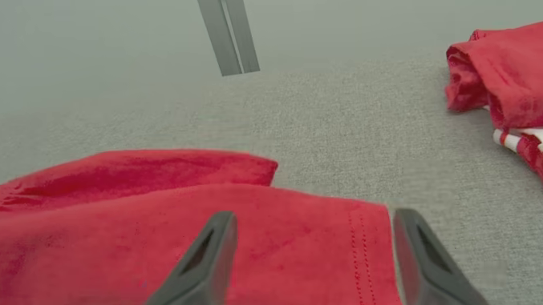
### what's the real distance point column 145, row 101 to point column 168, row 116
about 2.6 in

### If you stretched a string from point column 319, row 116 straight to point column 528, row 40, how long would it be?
about 6.6 in

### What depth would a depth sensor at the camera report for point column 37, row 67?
about 33.3 in

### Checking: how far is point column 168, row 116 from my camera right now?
about 15.2 in

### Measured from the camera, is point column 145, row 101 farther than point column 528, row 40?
yes

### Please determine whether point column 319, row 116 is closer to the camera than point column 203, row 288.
no

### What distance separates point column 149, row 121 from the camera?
about 15.2 in

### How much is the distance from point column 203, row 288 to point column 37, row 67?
about 35.9 in

